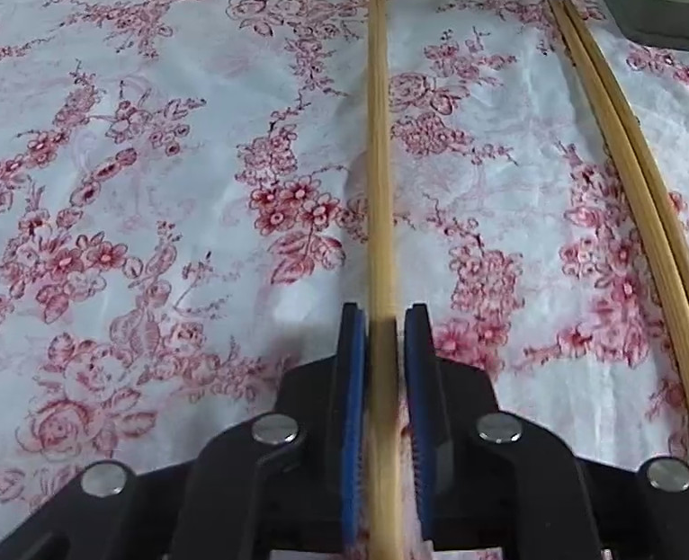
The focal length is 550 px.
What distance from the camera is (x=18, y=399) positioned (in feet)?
0.406

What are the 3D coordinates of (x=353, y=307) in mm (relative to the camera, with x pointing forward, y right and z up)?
(122, 2, -6)

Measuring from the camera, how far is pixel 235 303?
0.454 feet

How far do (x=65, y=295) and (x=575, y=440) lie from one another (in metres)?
0.136

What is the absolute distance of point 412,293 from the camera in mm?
140

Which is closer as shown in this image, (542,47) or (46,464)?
(46,464)

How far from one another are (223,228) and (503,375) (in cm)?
8.3

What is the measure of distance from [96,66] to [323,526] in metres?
0.186

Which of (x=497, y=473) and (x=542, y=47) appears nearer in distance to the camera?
(x=497, y=473)

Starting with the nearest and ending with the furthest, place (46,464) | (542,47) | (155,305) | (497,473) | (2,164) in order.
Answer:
(497,473), (46,464), (155,305), (2,164), (542,47)

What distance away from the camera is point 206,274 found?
0.143m

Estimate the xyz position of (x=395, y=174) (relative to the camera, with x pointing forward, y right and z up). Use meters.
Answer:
(0.159, 0.015, 0.031)

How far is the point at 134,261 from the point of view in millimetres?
145

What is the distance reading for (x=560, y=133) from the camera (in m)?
0.167

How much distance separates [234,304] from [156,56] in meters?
0.110

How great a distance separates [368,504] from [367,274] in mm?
58

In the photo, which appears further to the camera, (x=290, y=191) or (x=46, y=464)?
(x=290, y=191)

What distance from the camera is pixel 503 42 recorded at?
191mm

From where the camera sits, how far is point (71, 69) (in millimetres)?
186

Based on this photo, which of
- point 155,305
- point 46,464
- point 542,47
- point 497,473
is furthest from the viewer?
point 542,47

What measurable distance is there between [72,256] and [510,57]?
16.5cm

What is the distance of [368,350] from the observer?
126 millimetres

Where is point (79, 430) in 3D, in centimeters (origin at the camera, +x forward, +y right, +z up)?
(12.1, -6.4, -3.9)
